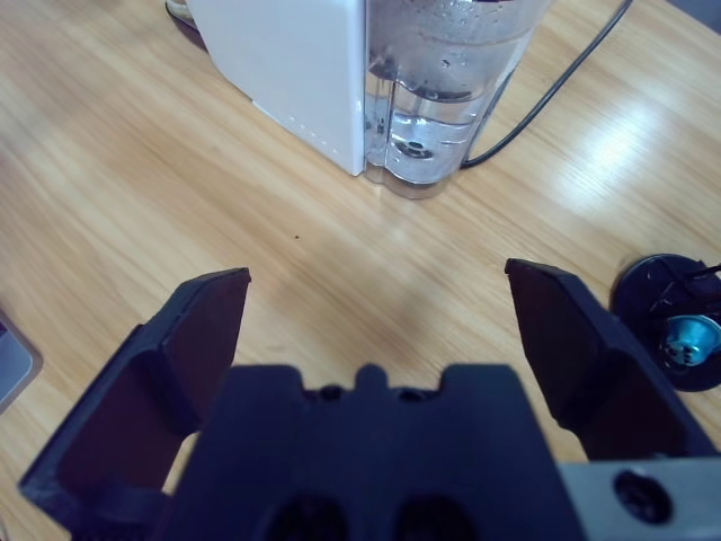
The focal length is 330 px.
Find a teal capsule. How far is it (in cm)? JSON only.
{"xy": [687, 337], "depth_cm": 22.7}
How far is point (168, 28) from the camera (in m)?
0.33
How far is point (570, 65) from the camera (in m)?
0.33
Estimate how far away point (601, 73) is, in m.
0.33
